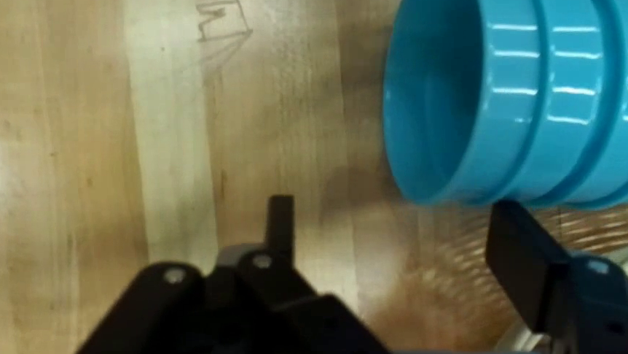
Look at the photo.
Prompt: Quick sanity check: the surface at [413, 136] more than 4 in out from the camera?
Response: Yep

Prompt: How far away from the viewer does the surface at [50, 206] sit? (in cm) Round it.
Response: 20 cm

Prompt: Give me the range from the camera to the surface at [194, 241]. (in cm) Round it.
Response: 21 cm

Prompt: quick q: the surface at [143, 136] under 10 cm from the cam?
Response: Nope

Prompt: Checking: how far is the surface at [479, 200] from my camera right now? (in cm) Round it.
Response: 16 cm

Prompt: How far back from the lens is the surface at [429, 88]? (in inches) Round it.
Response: 8 in

